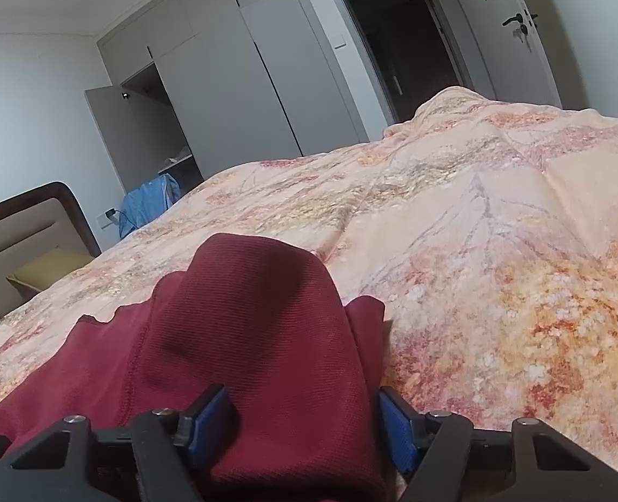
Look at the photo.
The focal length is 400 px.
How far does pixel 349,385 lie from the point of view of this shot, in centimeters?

11.9

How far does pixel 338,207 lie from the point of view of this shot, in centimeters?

49.5

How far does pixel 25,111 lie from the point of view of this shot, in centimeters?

216.6

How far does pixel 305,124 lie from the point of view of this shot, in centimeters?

283.6

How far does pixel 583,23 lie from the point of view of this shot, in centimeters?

152.4

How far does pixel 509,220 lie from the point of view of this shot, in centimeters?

24.2

